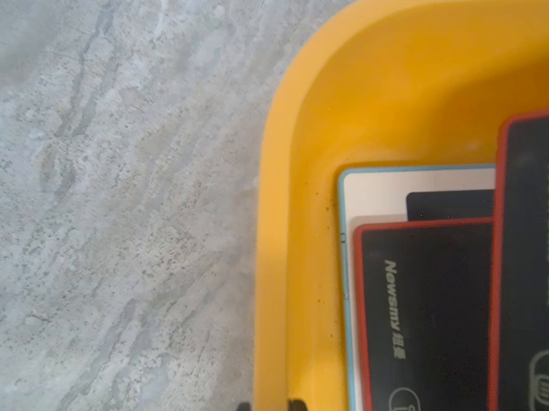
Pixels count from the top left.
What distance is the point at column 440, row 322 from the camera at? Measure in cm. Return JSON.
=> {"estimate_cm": 13.8}
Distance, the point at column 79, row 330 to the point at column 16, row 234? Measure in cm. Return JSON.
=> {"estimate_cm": 5.3}
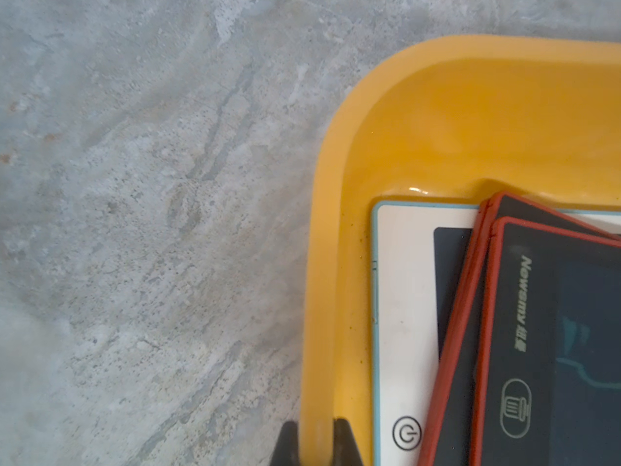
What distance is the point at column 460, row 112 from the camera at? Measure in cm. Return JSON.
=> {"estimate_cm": 12.4}
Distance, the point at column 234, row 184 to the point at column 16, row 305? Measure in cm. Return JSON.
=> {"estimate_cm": 11.8}
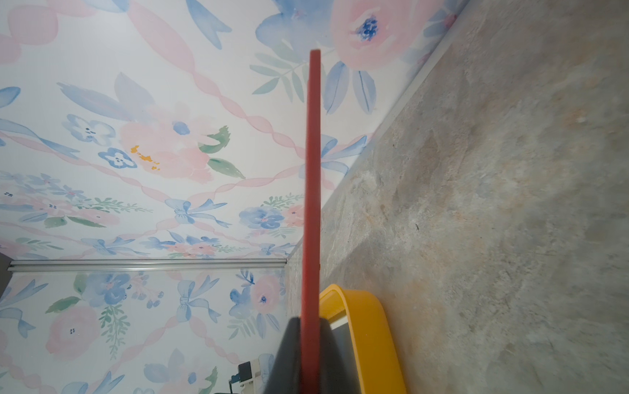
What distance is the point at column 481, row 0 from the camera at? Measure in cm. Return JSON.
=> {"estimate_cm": 23.6}
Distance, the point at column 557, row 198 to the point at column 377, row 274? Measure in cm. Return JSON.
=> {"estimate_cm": 25.6}
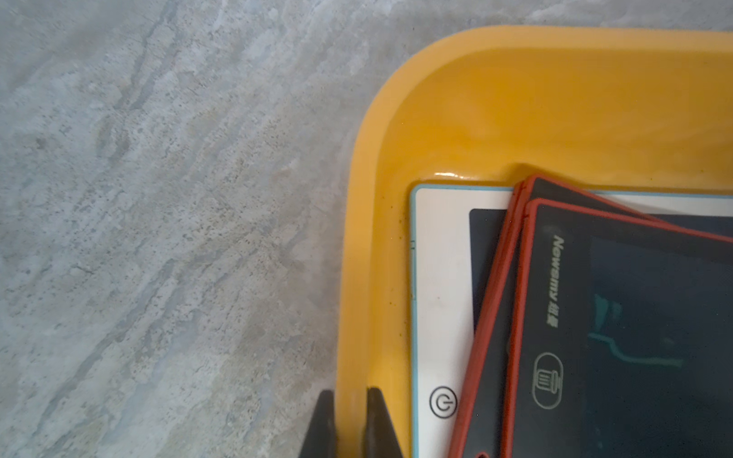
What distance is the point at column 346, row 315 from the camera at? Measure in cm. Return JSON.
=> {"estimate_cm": 8.6}
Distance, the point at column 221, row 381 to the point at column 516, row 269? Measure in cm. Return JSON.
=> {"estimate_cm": 14.4}
